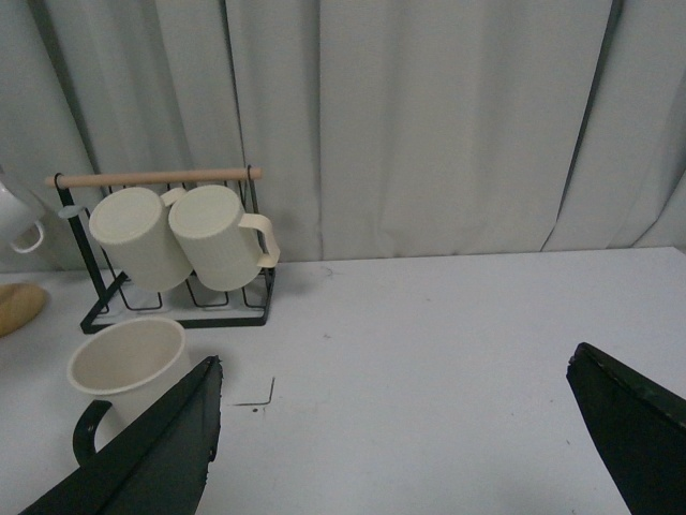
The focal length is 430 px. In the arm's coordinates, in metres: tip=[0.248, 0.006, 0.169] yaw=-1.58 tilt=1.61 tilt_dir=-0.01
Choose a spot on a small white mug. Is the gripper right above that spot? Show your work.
Small white mug: at (127, 365)
Where the gripper would land: below the picture
Error right in the picture ≈ -0.221 m
Error up in the picture ≈ 0.234 m
Picture right, in the arm's axes = (cos(yaw), sin(yaw)) = (cos(-1.58), sin(-1.58)) = (-0.009, -1.000)
Picture up, in the arm's axes = (-sin(yaw), cos(yaw)) = (1.000, -0.009)
Move = error right × picture right + error up × picture up = -0.221 × (-0.009, -1.000) + 0.234 × (1.000, -0.009) = (0.236, 0.219) m
Goal = tip + move = (0.248, 0.006) + (0.236, 0.219) = (0.484, 0.225) m
Distance to move = √(0.236² + 0.219²) = 0.322 m
Lined up (within 0.02 m)? 0.322 ≥ 0.02, so no
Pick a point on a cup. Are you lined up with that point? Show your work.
Cup: at (210, 224)
Where the gripper would land: below the picture
Error right in the picture ≈ -0.143 m
Error up in the picture ≈ 0.314 m
Picture right, in the arm's axes = (cos(yaw), sin(yaw)) = (cos(-1.58), sin(-1.58)) = (-0.009, -1.000)
Picture up, in the arm's axes = (-sin(yaw), cos(yaw)) = (1.000, -0.009)
Move = error right × picture right + error up × picture up = -0.143 × (-0.009, -1.000) + 0.314 × (1.000, -0.009) = (0.315, 0.140) m
Goal = tip + move = (0.248, 0.006) + (0.315, 0.140) = (0.563, 0.146) m
Distance to move = √(0.315² + 0.140²) = 0.345 m
Lined up (within 0.02 m)? 0.345 ≥ 0.02, so no
